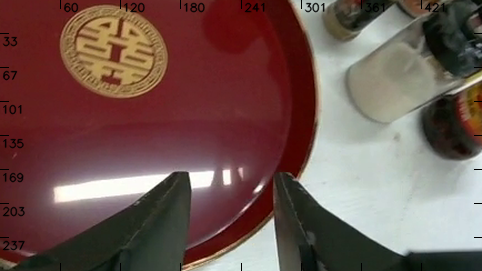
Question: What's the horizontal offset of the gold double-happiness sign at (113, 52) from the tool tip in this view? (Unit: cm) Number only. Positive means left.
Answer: 8

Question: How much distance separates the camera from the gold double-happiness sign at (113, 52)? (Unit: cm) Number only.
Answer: 29

